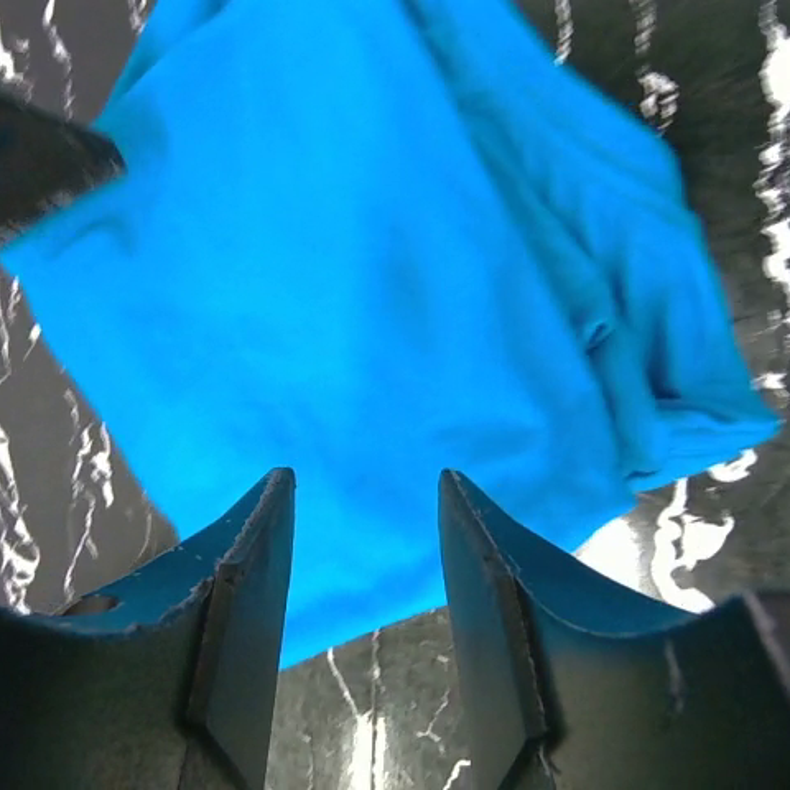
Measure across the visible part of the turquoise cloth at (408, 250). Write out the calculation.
Physical span ~ 22.2 cm
Endpoints: (109, 422), (636, 120)
Span in the image = sqrt((636 - 109)**2 + (422 - 120)**2) = 607 px
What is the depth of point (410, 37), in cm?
20.4
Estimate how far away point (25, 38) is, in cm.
28.2
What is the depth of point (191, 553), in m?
0.095
